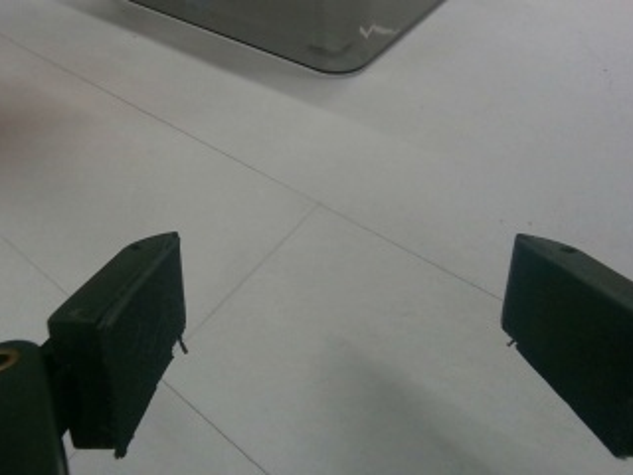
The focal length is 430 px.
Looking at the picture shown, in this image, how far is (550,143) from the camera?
0.679 ft

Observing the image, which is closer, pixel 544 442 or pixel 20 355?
pixel 20 355

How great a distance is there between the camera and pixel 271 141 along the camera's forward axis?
21.0 centimetres

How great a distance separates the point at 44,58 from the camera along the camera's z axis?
0.853ft

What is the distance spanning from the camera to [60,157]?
20.5cm

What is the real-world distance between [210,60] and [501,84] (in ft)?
0.55

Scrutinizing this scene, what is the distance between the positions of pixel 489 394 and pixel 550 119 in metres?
0.15

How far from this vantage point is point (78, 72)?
0.25 m

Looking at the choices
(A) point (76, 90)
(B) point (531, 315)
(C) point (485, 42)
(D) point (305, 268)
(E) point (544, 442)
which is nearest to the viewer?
(B) point (531, 315)

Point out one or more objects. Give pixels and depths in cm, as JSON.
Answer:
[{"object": "grey box", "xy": [301, 24], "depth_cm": 27.2}]

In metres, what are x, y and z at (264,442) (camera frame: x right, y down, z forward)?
(-0.016, 0.061, 0.127)

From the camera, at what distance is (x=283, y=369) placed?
0.14 m

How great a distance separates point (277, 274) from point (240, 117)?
0.324 ft

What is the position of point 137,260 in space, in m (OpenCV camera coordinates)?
(-0.034, 0.004, 0.081)

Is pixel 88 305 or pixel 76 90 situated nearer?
pixel 88 305

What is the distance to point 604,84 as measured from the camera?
0.775 ft

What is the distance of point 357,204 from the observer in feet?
0.60

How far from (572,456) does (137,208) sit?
0.18 m
